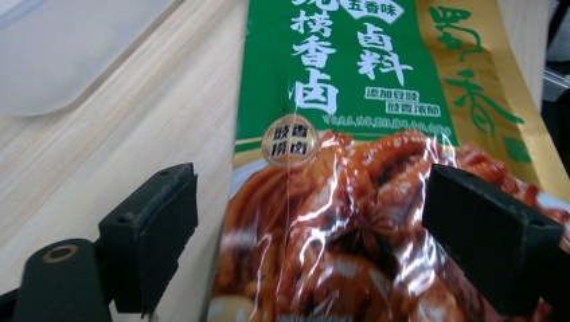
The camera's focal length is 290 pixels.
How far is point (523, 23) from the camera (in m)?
0.199
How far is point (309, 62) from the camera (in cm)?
15.0
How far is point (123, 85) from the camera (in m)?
0.143
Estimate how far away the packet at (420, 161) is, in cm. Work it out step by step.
Actual size ≈ 16.0 cm
Edge pixels: (234, 161), (559, 161)
Size in pixels = 559 - 234 = 325 px
Depth = focal length × actual size / size in pixels = 290 × 16.0 / 325 = 14.3 cm
